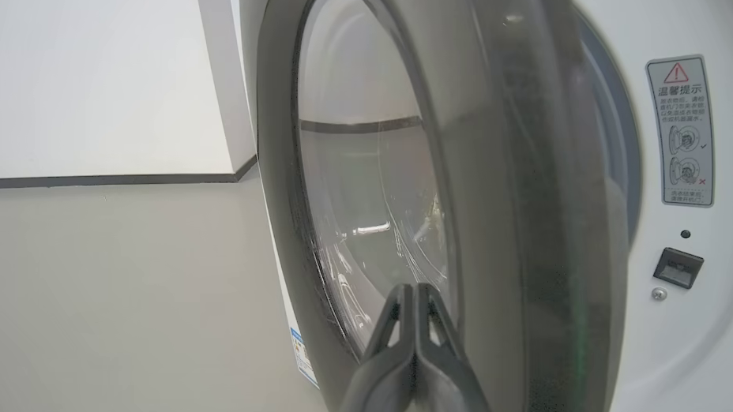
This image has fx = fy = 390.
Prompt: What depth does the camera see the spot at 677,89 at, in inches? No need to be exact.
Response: Close to 8 inches.

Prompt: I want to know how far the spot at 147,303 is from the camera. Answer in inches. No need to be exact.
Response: It's 37 inches away.

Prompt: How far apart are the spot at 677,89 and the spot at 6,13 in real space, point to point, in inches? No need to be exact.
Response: It comes to 63 inches.

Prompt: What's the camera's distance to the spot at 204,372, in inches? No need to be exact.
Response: Its depth is about 29 inches.

